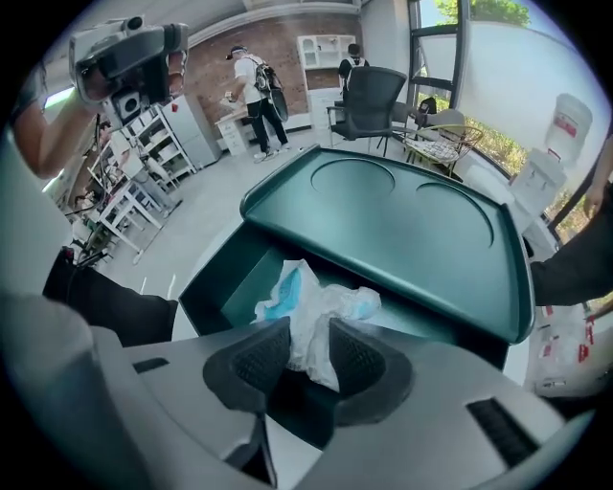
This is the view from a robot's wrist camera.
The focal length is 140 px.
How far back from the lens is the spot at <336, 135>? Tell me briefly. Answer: 8.3 feet, roughly.
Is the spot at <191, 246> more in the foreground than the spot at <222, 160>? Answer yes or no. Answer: yes
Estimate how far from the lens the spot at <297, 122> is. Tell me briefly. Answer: 9.8 feet from the camera.
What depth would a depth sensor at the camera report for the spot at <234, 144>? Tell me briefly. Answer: About 8.7 feet.
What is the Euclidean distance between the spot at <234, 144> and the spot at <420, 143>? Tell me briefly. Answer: Roughly 11.3 feet in a straight line.
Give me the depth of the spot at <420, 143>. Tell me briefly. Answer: I'd estimate 2.8 feet.
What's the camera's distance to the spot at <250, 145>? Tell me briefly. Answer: The camera is 9.8 feet from the spot at <250, 145>.
